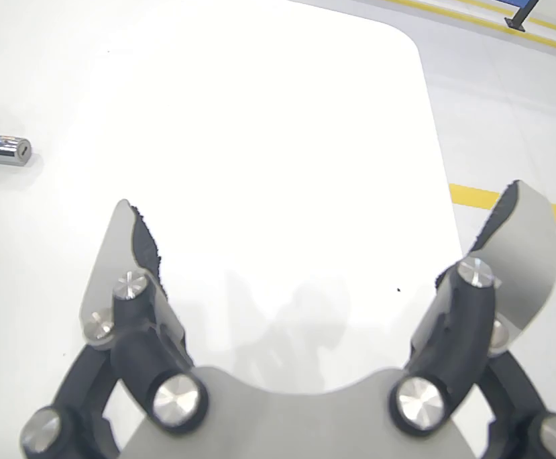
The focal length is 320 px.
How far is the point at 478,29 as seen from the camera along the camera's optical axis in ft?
6.167

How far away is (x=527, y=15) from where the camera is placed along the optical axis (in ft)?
6.389

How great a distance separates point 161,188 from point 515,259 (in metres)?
0.221

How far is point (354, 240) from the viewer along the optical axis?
0.239 metres

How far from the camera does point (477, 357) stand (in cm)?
6.7

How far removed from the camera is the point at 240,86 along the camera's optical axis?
0.299m

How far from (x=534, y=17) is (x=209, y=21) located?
295.3cm

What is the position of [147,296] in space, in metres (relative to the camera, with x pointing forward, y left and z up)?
(0.085, 0.032, -0.017)

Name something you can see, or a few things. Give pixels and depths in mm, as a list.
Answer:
- lock (1,147): 226 mm

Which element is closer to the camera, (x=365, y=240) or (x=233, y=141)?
(x=365, y=240)

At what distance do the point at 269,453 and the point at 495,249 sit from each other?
7.2 centimetres

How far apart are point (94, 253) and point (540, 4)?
303.9 cm

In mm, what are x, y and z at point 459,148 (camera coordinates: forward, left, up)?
(1351, -822, 356)

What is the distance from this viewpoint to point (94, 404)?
8.3 centimetres

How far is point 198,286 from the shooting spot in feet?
0.700

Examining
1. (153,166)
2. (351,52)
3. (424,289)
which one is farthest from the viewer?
(351,52)

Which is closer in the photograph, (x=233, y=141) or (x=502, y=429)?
(x=502, y=429)

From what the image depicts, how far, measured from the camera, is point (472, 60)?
169.0 centimetres
